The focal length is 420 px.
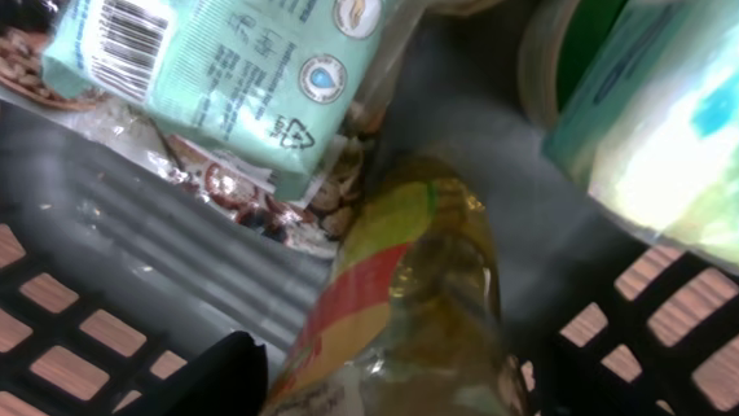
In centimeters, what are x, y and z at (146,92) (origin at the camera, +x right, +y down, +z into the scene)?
(-6.0, -3.1, 11.5)

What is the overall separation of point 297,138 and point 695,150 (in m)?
0.093

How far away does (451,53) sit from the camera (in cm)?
15.1

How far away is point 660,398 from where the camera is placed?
4.63 inches

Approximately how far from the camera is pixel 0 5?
0.451 ft

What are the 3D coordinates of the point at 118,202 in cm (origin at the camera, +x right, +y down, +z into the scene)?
(-11.5, -0.2, 19.6)

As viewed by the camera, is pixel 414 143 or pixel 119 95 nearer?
pixel 119 95

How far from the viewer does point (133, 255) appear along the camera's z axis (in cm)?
20.6

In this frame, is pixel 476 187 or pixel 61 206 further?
pixel 61 206

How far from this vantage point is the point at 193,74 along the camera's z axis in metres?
0.113

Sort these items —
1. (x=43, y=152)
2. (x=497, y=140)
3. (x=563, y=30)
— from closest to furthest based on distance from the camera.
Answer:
(x=563, y=30), (x=497, y=140), (x=43, y=152)

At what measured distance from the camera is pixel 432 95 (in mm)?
158

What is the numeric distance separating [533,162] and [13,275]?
0.726 feet

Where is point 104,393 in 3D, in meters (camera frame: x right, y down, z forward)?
(-0.108, 0.075, 0.174)

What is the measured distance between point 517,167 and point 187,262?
0.156 metres

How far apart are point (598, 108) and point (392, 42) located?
8.1 centimetres

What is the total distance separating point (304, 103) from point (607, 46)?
7.4cm

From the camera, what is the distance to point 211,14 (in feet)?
0.350

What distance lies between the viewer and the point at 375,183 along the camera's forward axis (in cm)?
17.1

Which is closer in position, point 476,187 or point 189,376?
point 189,376

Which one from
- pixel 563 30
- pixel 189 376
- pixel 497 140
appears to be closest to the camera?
pixel 189 376

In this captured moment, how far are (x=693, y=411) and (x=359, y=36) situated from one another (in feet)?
0.438

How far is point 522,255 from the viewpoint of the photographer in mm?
176
